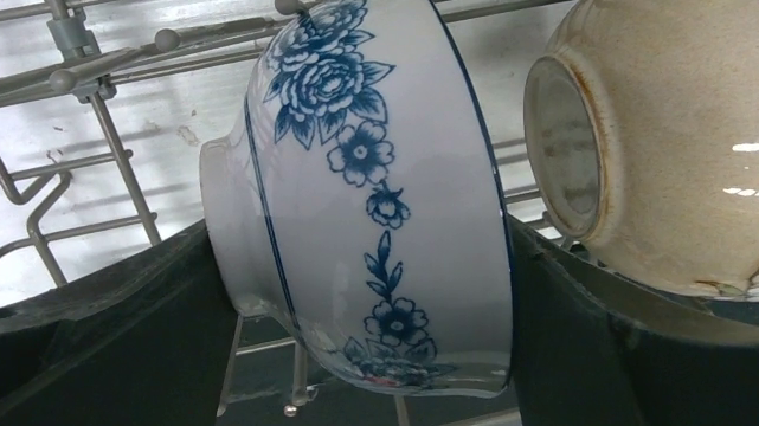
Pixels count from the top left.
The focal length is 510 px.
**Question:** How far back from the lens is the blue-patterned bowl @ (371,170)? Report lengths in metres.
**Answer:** 0.096 m

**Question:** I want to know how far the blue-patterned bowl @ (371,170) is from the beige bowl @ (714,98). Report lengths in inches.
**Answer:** 3.2 in

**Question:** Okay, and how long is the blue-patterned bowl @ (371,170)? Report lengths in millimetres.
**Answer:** 90 mm

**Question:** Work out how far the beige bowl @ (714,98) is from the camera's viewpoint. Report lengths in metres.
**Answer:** 0.116 m

